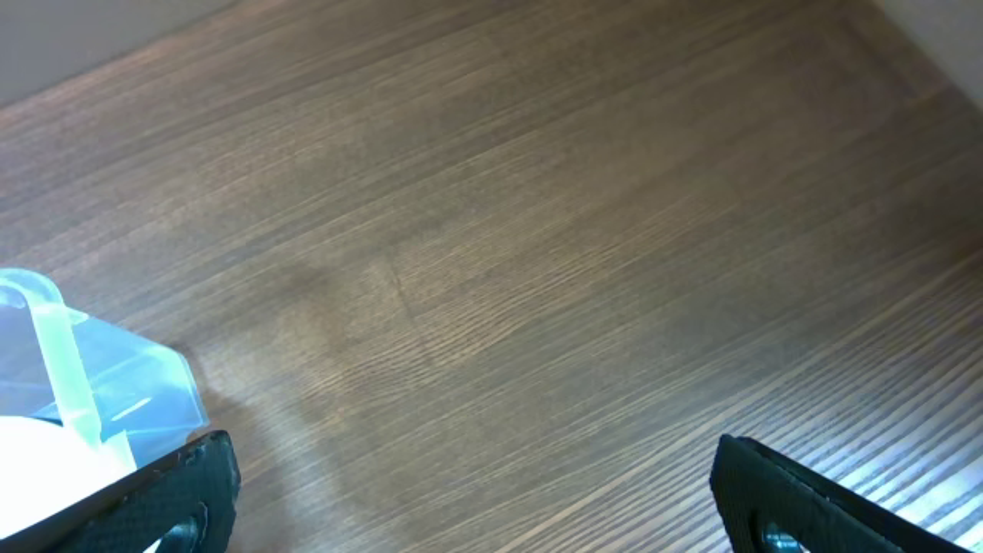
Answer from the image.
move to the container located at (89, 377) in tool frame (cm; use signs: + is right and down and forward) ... [-20, 8, 13]
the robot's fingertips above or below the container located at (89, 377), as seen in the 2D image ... below
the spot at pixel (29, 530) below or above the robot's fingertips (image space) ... below
